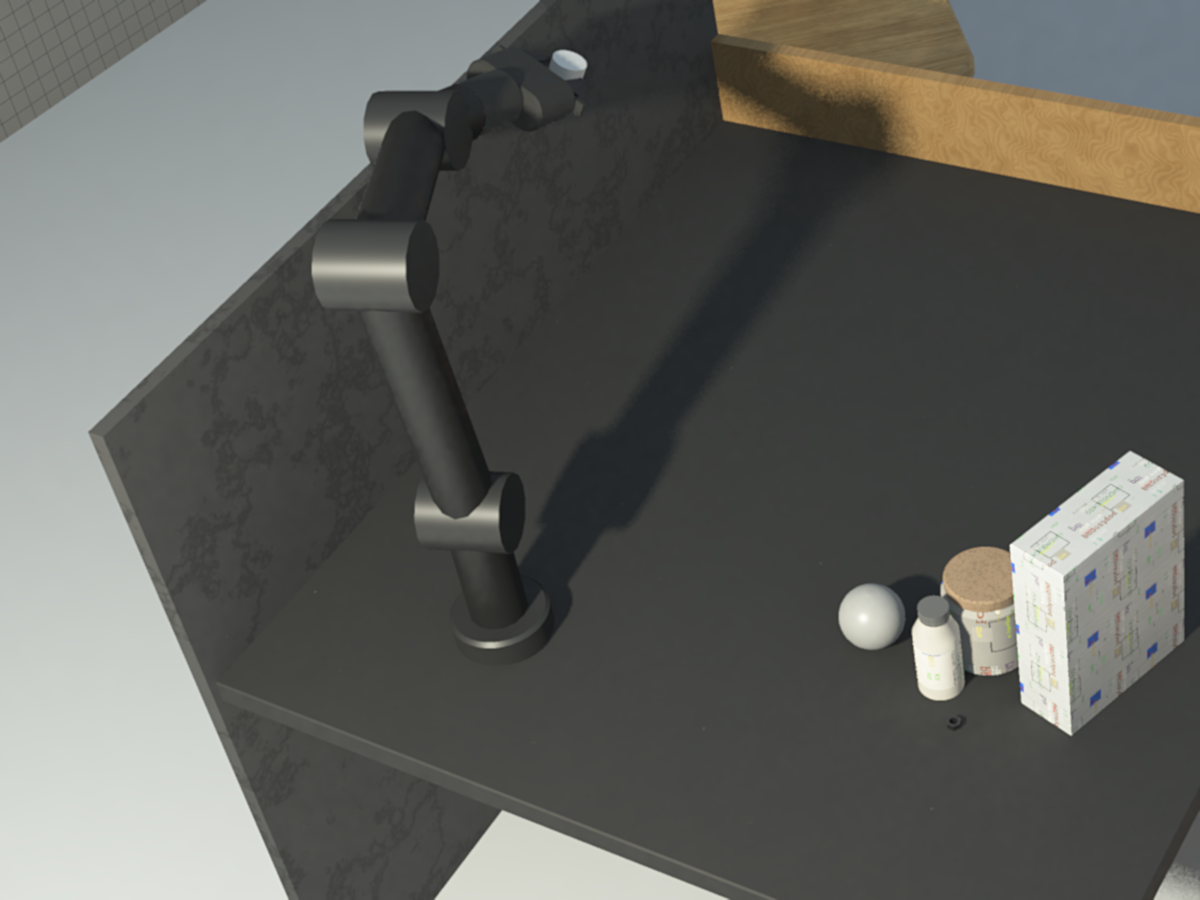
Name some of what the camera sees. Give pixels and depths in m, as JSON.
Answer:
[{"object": "cylinder", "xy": [568, 65], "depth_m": 2.508}, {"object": "box", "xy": [1099, 591], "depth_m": 2.076}]

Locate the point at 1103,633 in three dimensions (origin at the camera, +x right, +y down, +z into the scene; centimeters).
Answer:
(47.3, 17.2, 211.5)

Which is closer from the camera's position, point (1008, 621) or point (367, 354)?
point (1008, 621)

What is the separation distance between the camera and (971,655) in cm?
222.0

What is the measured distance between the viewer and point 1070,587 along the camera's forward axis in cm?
203.8

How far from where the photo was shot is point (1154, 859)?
204.1cm

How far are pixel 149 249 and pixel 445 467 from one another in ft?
6.968

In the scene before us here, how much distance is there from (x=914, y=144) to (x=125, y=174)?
6.512ft

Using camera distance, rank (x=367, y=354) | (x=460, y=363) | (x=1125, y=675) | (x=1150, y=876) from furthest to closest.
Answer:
1. (x=460, y=363)
2. (x=367, y=354)
3. (x=1125, y=675)
4. (x=1150, y=876)

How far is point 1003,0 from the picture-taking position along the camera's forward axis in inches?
169.07

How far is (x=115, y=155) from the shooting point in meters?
4.432

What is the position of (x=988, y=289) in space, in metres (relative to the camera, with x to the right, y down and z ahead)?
(0.464, -0.192, 2.690)

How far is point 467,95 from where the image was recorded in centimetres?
236.6

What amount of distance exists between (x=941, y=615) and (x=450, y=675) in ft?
1.748

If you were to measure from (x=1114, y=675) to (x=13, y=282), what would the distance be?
2.597 metres

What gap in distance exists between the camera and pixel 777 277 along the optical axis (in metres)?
2.779

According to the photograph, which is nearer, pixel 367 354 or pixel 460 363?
pixel 367 354

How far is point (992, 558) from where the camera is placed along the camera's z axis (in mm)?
2211
